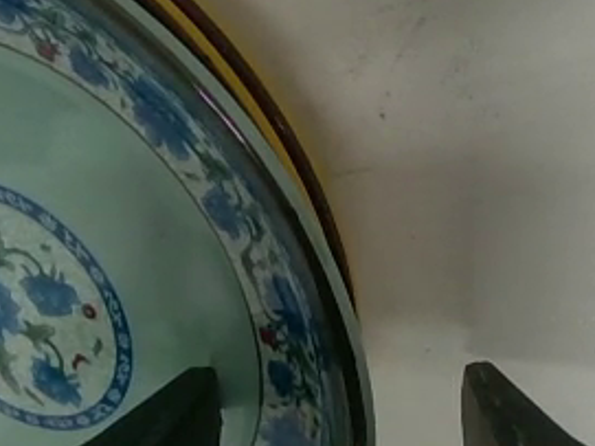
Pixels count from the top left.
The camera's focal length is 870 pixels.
Prompt: How far off is the spot at pixel <40, 431> from whoever took this picture (m)? Number only.
Response: 0.184

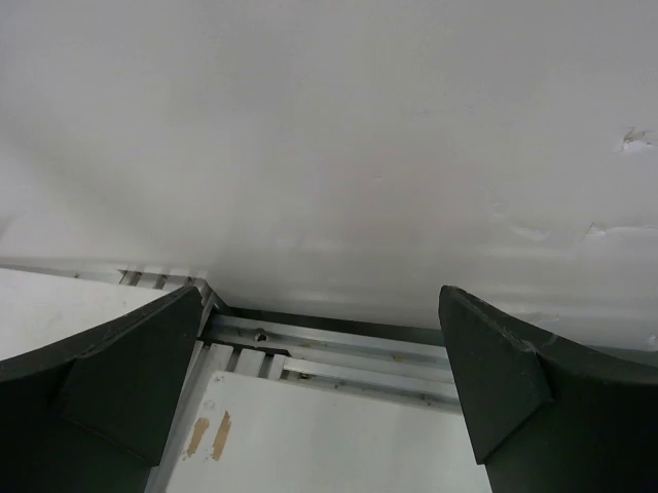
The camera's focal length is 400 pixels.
Prompt: How far off is the spot at pixel <591, 36> from whoever took this picture (m)? Number only.
Response: 0.135

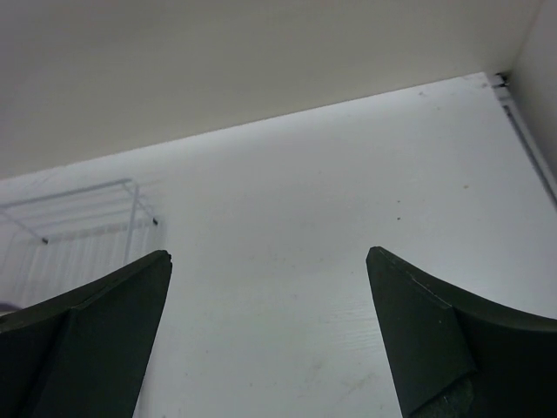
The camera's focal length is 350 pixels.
Prompt: How far off is the spot at pixel <429, 338> from whoever took this picture (m)? Number only.
Response: 0.088

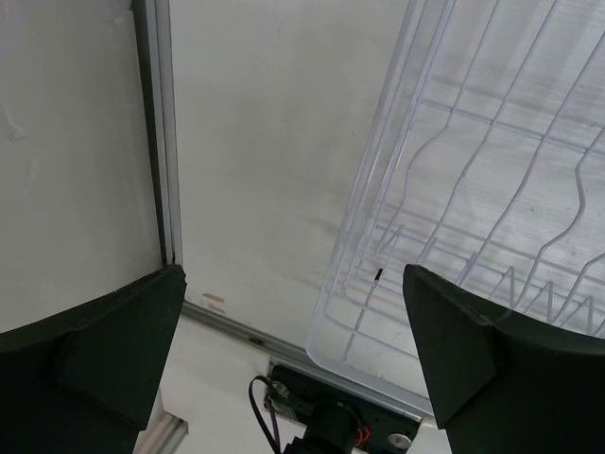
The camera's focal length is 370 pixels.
Prompt: How far off is the spot at pixel <434, 422> from whoever took this picture (m)? Number only.
Response: 0.443

